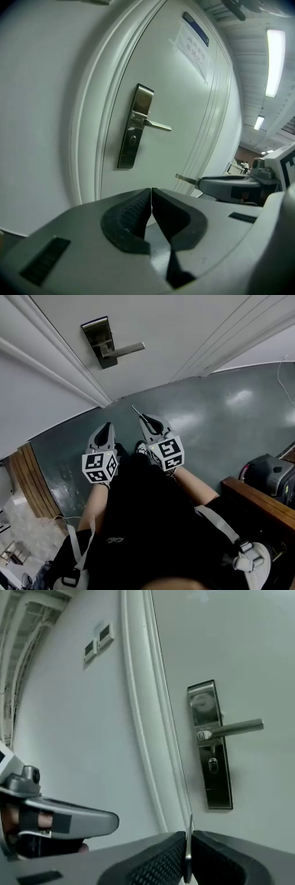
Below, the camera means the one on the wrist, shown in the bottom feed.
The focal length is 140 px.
Question: Is the spot at pixel (257, 667) further back in the scene than the spot at pixel (223, 640)?
(a) No (b) Yes
Answer: a

Question: Depth of the lock plate located at (210, 746) from the viewer?
(a) 12.2 inches (b) 7.5 inches
Answer: a

Question: Estimate the camera's range to the spot at pixel (216, 765).
(a) 24.7 inches (b) 51.1 inches (c) 11.9 inches
Answer: c

Question: The spot at pixel (224, 769) is how far from the camera?
(a) 11.3 inches (b) 3.8 inches (c) 6.6 inches
Answer: a

Question: the spot at pixel (216, 818) or the spot at pixel (244, 688) nearer to camera
(a) the spot at pixel (216, 818) (b) the spot at pixel (244, 688)
Answer: b

